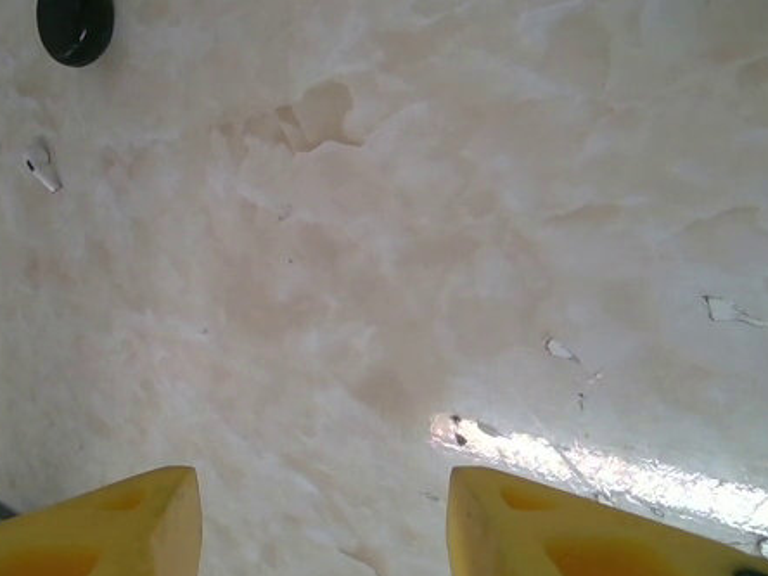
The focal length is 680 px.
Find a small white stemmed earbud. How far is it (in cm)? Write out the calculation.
Location: (37, 158)
Edge pixels: (29, 147), (57, 188)
Size in the image = √((57 − 29)² + (188 − 147)²) = 50 px
Physical size ≈ 3.0 cm
Depth = focal length × physical size ÷ size in the image = 680 × 3.0 ÷ 50 = 40.8 cm
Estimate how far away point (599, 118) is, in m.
0.210
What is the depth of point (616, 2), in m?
0.202
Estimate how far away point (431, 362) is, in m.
0.262
